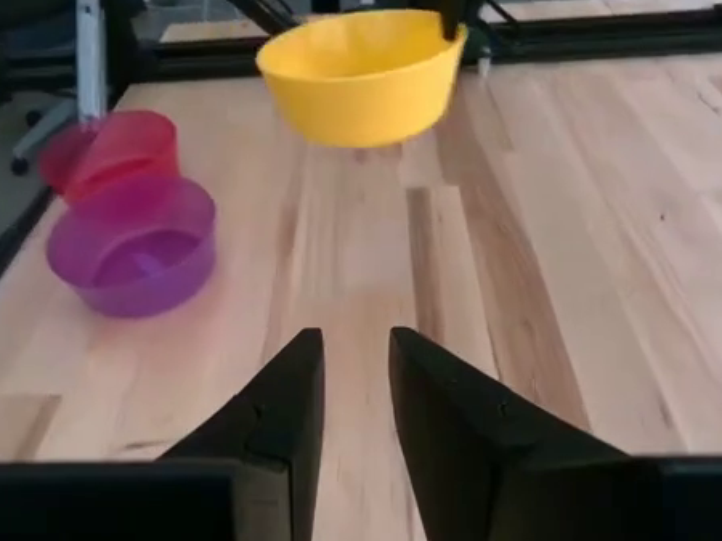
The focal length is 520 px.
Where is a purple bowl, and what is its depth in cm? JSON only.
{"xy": [130, 246], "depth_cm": 41.8}
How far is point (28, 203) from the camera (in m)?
0.483
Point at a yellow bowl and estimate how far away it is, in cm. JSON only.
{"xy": [340, 106], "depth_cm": 26.8}
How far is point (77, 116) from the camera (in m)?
0.576
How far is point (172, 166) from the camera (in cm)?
45.0
